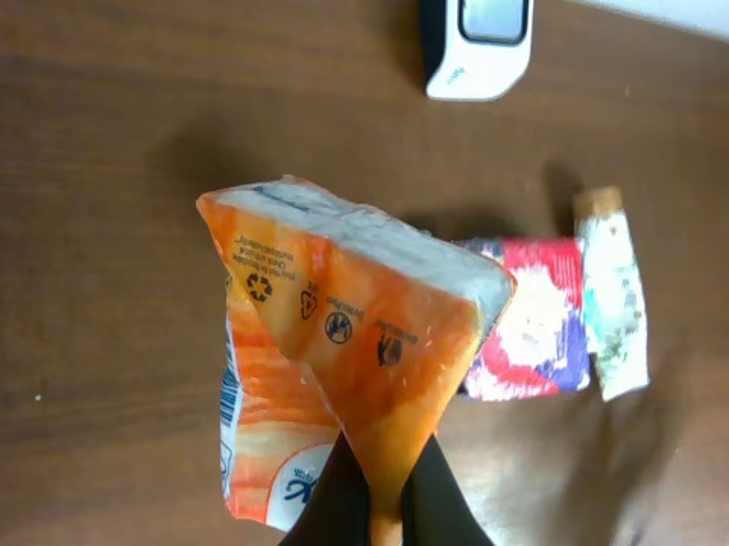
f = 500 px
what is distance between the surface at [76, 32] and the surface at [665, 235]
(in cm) 61.7 centimeters
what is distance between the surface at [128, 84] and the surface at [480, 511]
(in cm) 47.1 centimeters
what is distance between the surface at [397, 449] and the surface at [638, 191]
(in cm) 58.5 centimeters
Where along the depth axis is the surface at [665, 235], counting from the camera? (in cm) 56.5 centimeters
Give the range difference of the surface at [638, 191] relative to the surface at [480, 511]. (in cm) 10.3 centimeters
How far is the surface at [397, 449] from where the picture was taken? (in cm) 7.9 centimeters
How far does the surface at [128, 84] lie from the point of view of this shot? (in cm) 38.1 centimeters
